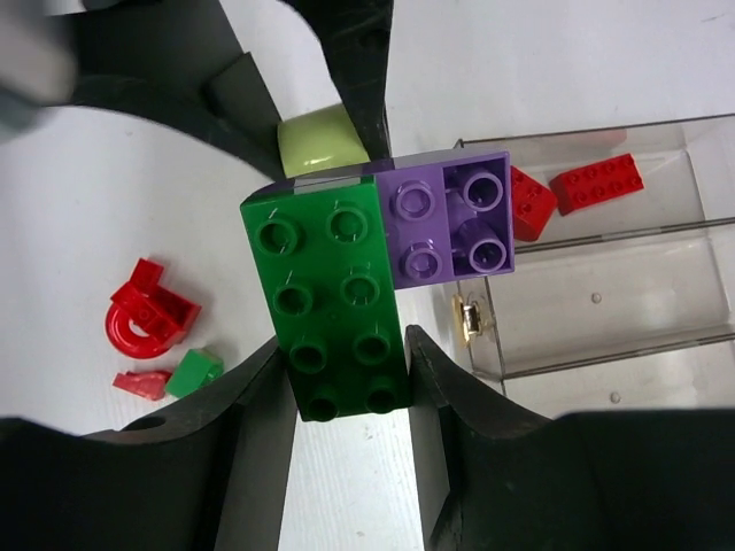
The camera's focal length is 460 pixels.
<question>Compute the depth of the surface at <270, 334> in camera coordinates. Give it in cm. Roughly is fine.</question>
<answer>34 cm</answer>
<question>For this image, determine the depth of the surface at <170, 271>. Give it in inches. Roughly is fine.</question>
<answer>13 in</answer>
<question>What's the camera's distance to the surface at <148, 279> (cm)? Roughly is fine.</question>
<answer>33 cm</answer>
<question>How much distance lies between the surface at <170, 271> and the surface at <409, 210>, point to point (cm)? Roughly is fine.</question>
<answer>28 cm</answer>
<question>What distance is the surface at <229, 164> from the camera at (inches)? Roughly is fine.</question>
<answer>14 in</answer>
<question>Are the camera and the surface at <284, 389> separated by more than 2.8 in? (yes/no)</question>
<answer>yes</answer>
